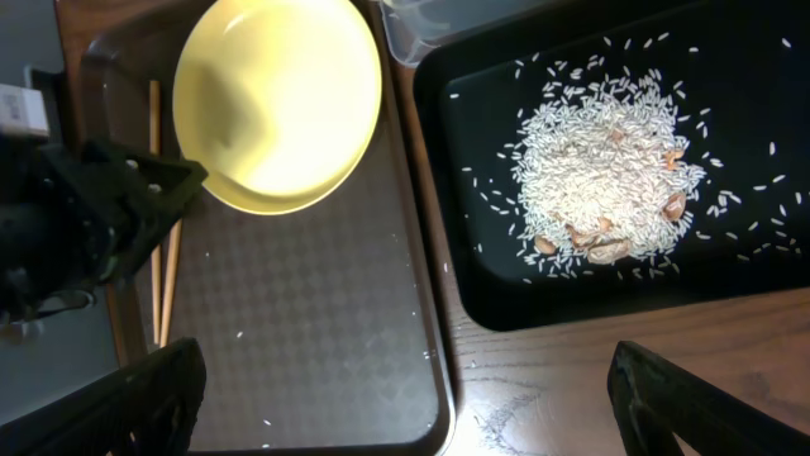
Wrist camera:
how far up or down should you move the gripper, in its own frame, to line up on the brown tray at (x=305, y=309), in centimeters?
The up/down move of the end effector in its own frame that lines it up with the brown tray at (x=305, y=309) is 13.2 centimeters down.
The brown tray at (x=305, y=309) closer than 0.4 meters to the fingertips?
yep
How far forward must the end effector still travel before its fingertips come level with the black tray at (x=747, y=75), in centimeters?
Looks like 19.4 centimeters.
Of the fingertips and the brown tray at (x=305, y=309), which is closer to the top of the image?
The brown tray at (x=305, y=309) is closer to the top edge than the fingertips.
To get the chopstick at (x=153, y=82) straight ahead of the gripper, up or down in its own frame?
In the end effector's frame, pointing straight at the chopstick at (x=153, y=82) requires the gripper to move up.
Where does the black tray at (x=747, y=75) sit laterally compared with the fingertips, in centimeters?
Roughly 21.0 centimeters to the right.
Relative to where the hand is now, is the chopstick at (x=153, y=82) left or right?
The chopstick at (x=153, y=82)? left.
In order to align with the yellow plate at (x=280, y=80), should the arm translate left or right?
left
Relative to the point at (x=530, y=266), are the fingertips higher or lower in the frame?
The fingertips are lower in the frame.
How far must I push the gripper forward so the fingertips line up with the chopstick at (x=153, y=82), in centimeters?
31.6 centimeters from the fingertips.
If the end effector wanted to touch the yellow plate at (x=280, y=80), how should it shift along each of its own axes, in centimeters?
It's 10.1 centimeters to the left, 4.1 centimeters up and 28.3 centimeters forward.
